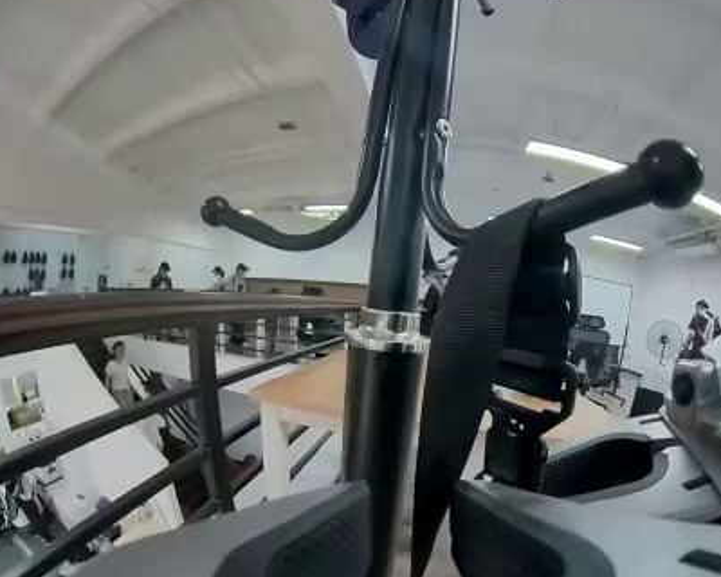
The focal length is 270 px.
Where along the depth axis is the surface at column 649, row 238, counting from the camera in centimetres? Roughly 386 cm from the viewpoint.
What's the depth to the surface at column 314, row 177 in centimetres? Approximately 511 cm.
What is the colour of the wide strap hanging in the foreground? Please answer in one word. Black
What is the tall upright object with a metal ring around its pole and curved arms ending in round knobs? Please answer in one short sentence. It is a coat rack.
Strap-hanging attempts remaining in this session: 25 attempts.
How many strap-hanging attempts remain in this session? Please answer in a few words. 25 attempts
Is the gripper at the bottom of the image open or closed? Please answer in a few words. The gripper is open.
